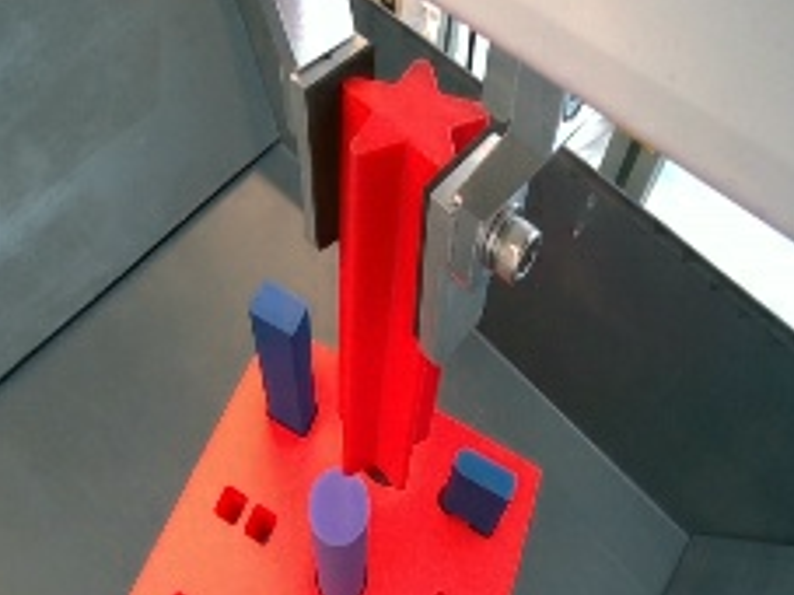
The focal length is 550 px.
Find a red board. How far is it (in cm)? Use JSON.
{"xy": [236, 551], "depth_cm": 37.6}
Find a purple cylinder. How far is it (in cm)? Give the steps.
Location: (337, 502)
Edge pixels: (316, 539), (365, 539)
Size in the image = 365 - 316 = 49 px
True size ~ 2.5 cm
Distance from the camera = focal length * true size / size in the image = 550 * 2.5 / 49 = 28.1 cm
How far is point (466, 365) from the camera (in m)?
0.495
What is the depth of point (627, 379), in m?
0.423
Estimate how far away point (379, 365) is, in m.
0.172
